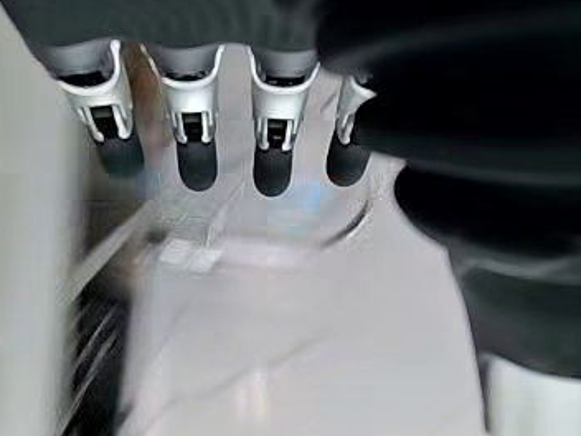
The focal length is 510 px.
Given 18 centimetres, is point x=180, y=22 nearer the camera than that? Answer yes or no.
Yes
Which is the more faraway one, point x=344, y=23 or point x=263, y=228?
point x=263, y=228
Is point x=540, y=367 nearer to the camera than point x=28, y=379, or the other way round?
point x=540, y=367
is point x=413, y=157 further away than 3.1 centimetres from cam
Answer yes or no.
Yes
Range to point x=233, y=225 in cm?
80.1
